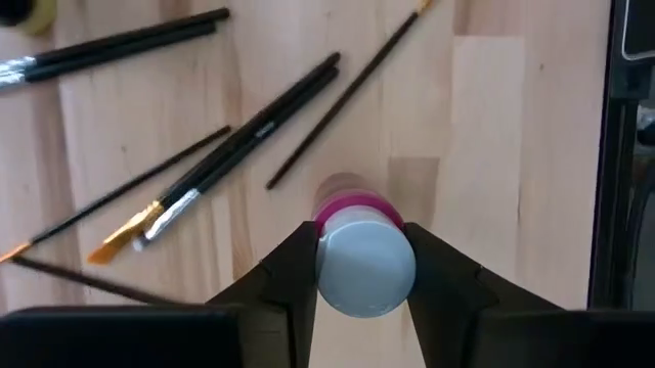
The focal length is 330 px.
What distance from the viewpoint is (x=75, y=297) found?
195 millimetres

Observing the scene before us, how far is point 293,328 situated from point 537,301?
0.048m

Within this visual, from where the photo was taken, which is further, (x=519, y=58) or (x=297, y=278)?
(x=519, y=58)

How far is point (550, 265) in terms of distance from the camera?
0.213 metres

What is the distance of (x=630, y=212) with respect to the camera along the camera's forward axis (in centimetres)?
21.2

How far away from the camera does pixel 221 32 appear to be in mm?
182

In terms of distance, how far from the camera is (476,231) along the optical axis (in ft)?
0.678

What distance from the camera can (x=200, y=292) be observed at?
20.0 cm

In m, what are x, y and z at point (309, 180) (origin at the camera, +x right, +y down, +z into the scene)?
(-0.012, -0.004, 0.196)

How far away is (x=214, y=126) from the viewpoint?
0.188 metres

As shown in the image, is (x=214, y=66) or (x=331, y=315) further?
(x=331, y=315)

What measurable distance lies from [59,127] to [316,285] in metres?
0.184

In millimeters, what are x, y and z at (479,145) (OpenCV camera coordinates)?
(91, -25, 200)

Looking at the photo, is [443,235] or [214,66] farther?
[443,235]

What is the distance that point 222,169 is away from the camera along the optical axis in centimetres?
18.9

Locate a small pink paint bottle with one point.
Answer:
(353, 209)

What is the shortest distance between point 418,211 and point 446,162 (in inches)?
1.35
